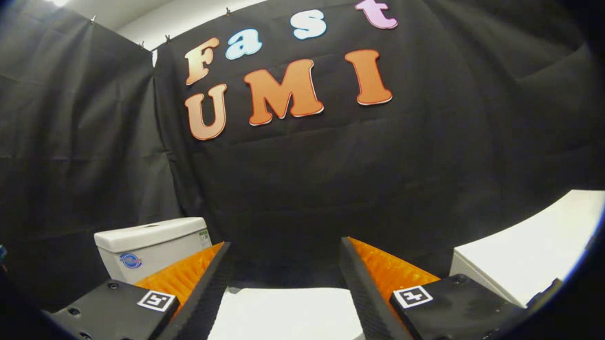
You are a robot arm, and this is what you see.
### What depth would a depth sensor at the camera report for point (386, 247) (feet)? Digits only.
3.6

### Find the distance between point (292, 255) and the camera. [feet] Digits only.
4.2

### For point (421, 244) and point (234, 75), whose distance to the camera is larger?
point (234, 75)

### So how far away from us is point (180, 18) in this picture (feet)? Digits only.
4.7

